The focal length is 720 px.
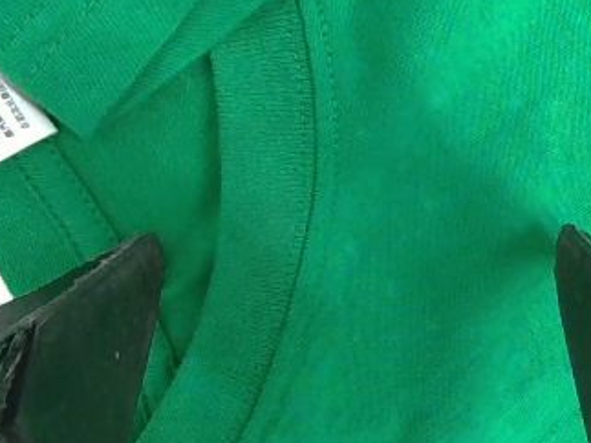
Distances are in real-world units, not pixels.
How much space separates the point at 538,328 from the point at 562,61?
5.9 centimetres

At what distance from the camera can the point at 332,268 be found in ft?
0.48

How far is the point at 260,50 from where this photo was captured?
0.13 metres

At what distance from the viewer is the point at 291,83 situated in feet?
0.43

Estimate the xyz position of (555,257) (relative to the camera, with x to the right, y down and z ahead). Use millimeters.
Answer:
(56, 8, 150)

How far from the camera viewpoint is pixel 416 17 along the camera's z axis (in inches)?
5.01

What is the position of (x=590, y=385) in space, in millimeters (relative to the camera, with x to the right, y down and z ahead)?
(53, 29, 126)

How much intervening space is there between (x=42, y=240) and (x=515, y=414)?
0.359 feet

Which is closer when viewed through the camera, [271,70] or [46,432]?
[46,432]

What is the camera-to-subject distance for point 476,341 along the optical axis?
0.509 ft

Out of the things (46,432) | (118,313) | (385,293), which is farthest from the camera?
(385,293)

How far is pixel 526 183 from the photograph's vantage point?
140 mm

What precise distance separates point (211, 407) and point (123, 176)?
0.05m

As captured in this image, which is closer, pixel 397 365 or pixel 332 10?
pixel 332 10

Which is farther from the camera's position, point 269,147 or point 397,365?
point 397,365

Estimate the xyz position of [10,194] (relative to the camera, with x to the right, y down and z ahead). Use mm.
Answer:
(-57, -6, 150)

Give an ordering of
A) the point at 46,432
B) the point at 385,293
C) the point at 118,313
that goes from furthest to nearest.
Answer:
1. the point at 385,293
2. the point at 118,313
3. the point at 46,432

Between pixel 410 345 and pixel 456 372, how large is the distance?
13mm

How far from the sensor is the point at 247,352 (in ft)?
0.49

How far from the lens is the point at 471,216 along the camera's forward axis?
0.14 m

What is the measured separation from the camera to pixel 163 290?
0.495 ft

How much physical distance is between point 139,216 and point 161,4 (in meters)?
0.04

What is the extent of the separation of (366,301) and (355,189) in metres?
0.03
